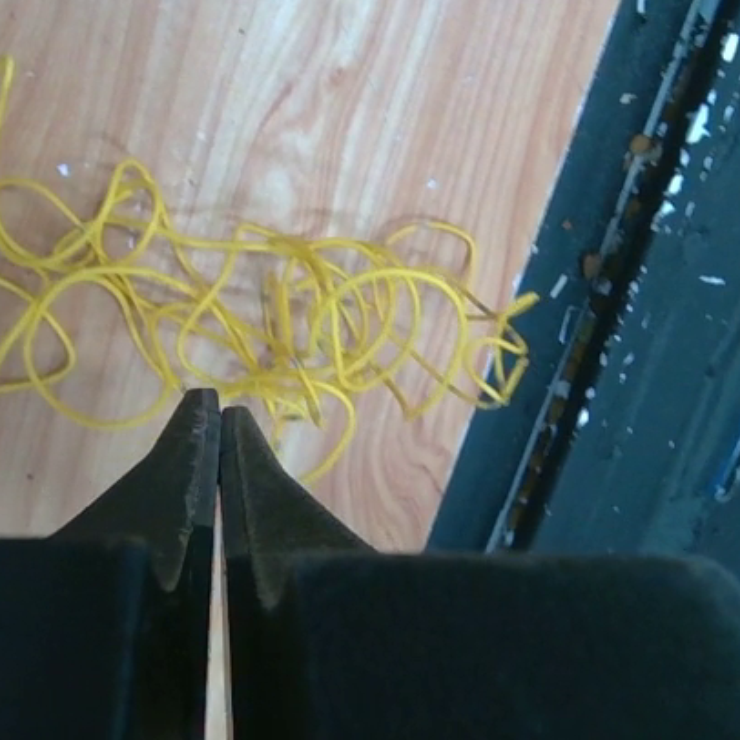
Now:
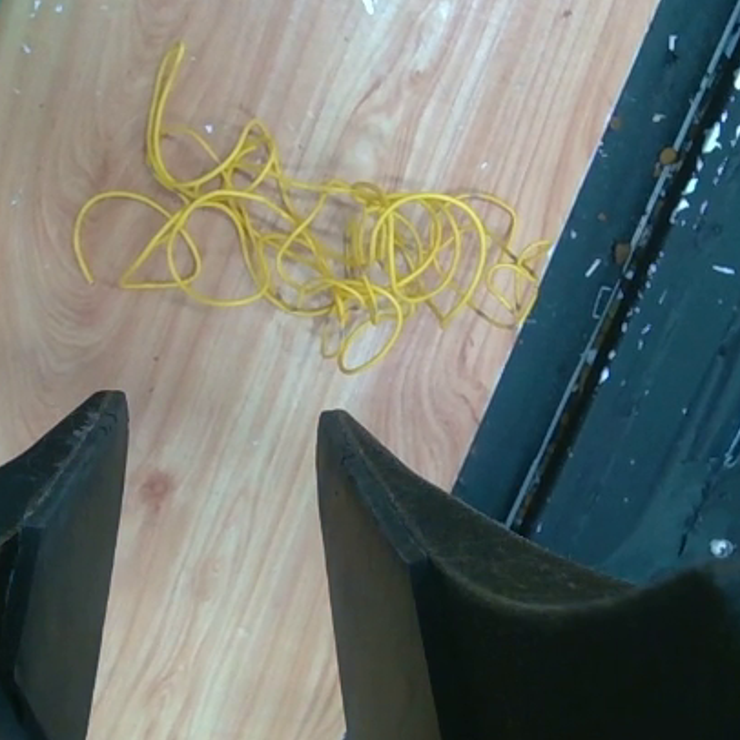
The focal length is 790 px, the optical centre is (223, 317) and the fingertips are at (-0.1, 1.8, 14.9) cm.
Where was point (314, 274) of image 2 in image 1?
[227, 347]
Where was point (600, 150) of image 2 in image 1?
[570, 150]
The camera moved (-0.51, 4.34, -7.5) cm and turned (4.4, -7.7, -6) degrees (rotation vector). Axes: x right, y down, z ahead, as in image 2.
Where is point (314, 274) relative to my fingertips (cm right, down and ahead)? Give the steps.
Same point in image 1: (227, 347)
Lens distortion: small
With the camera's turn undone = (227, 347) rotated by (-4.4, 7.7, 6) degrees = (328, 414)
Shift in y = 414 - 274 = 140 px
Pixels from centre = 414 - 317 = 97 px
Depth = (focal length × move down - pixels from centre × move ahead) / shift = (790 × 4.34 - 97 × (-7.5)) / 140 = (3428.6 - (-727.5)) / 140 = 4156.1 / 140 = 29.7 cm
Right of the camera = (x - centre x) × depth / focal length = (314 - 223) × 29.7 / 790 = 3.4 cm
Down from the camera = (y - centre y) × depth / focal length = (274 - 317) × 29.7 / 790 = -1.6 cm
Offset = (right, down, depth) - fingertips = (3.4, -1.6, 29.7) - (-0.1, 1.8, 14.9) = (3.5, -3.4, 14.8) cm
Between the fingers? no
